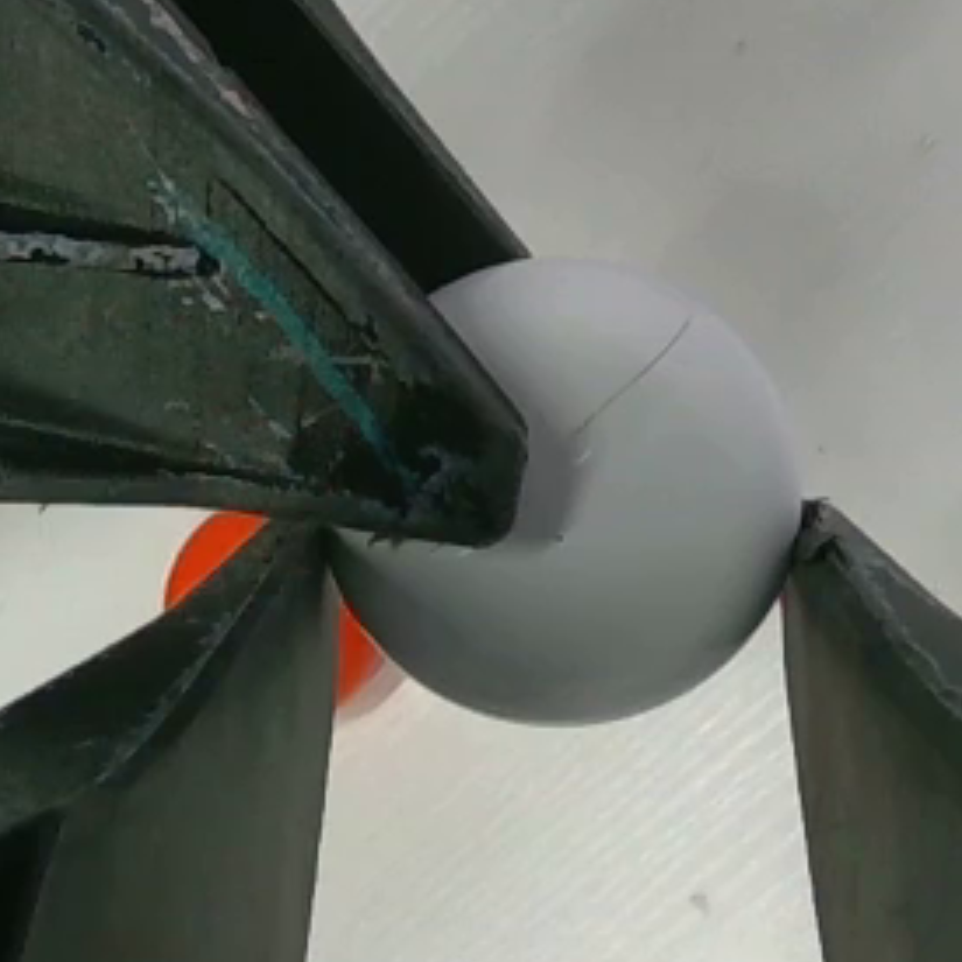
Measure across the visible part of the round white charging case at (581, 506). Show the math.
Physical span: about 4.6 cm
Edges: (501, 718), (664, 289)
Span in pixels = sqrt((664 - 501)^2 + (718 - 289)^2) = 459 px
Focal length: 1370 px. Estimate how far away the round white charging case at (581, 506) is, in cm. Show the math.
Distance from the camera = focal length * physical span / span in pixels = 1370 * 4.6 / 459 = 13.7 cm
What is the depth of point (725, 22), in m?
0.281
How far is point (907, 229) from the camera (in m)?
0.266
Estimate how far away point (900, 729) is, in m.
0.091
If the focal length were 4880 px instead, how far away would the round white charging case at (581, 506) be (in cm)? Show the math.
Distance from the camera = focal length * physical span / span in pixels = 4880 * 4.6 / 459 = 48.9 cm
